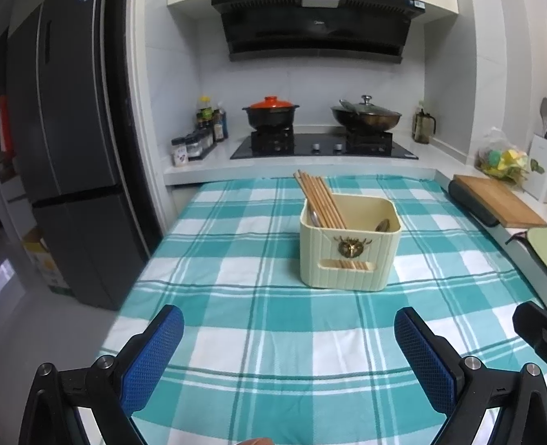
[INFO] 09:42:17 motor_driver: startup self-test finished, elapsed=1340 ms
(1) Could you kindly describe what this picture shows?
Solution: The picture shows a kitchen where a gripper faces a table with a cream utensil holder on it, with a stove and counter behind.
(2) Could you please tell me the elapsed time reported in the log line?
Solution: The log line reports an elapsed time of 1340 ms.
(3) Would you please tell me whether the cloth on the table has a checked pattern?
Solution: Yes, the cloth on the table has a checked pattern.
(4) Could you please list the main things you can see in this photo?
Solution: I can see a checked tablecloth, a cream holder with chopsticks, a stove with two pans, a range hood, some bottles and jars, a cutting board, a tall dark fridge and parts of a gripper.
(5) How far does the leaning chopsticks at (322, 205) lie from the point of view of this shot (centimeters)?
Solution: 44.8 centimeters
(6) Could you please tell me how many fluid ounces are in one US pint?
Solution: 16 US fluid ounces
